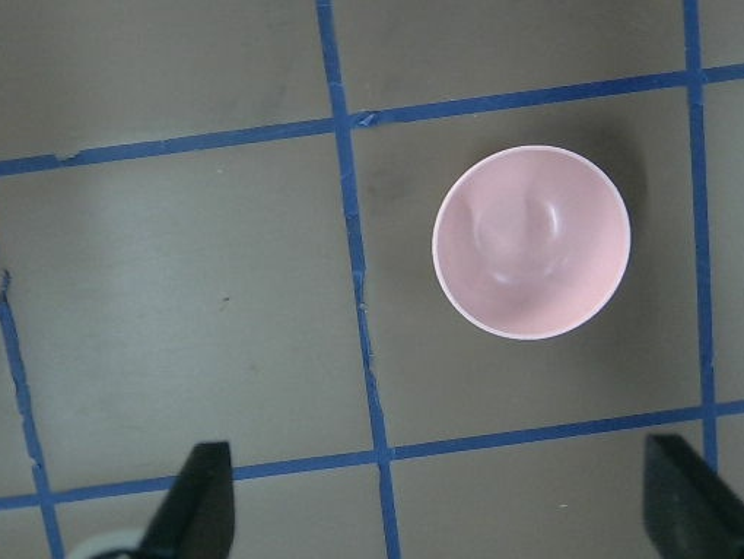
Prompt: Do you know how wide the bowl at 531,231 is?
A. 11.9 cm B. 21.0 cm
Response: A.

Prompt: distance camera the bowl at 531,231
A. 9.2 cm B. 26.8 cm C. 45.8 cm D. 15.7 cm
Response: C.

